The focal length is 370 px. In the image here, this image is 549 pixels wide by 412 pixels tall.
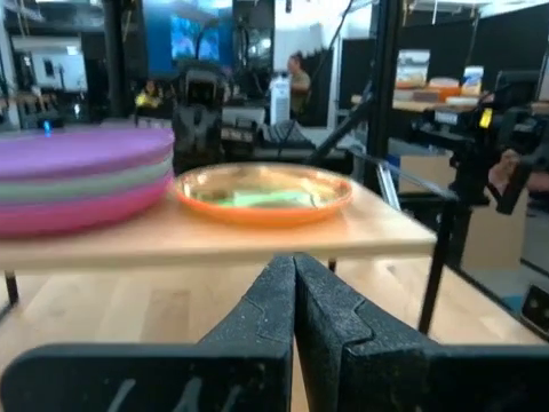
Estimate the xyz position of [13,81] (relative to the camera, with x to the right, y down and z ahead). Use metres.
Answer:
(-3.011, -1.429, 4.101)

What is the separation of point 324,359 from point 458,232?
2.950 feet

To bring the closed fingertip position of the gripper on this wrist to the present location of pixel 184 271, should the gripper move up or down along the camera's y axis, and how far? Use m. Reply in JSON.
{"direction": "down", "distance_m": 0.074}

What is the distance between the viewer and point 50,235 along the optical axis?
0.251 m

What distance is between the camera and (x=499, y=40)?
8.932ft

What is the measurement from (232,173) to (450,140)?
2.055ft

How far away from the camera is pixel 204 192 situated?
0.360 m

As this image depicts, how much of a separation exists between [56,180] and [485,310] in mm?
475

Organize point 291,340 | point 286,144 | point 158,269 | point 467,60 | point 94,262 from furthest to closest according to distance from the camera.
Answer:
point 467,60 > point 286,144 > point 158,269 > point 94,262 > point 291,340

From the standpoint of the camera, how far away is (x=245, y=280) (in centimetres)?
50.5

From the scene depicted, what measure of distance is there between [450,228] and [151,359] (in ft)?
0.900

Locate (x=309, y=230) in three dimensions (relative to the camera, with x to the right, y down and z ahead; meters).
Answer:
(0.026, 0.019, 0.284)

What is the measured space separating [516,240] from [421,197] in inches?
89.56

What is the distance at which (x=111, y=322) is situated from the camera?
1.321 feet

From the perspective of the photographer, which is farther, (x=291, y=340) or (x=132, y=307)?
(x=132, y=307)

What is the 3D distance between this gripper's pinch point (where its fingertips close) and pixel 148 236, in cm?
17.8

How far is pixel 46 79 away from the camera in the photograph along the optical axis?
418.8 cm

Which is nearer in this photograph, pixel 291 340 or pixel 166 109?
pixel 291 340

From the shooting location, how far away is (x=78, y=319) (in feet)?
1.328

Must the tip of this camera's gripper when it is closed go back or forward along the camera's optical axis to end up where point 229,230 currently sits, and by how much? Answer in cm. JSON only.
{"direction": "forward", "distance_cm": 16.7}

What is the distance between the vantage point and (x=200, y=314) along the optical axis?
16.79 inches

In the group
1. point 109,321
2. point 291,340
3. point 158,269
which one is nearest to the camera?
point 291,340

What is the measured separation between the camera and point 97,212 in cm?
25.1

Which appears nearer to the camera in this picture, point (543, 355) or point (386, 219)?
point (543, 355)

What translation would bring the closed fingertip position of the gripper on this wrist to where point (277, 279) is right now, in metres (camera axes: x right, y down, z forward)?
(-0.005, -0.003, -0.024)

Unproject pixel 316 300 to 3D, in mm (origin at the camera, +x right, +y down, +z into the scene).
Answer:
(8, 19, 76)

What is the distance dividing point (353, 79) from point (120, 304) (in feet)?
13.239
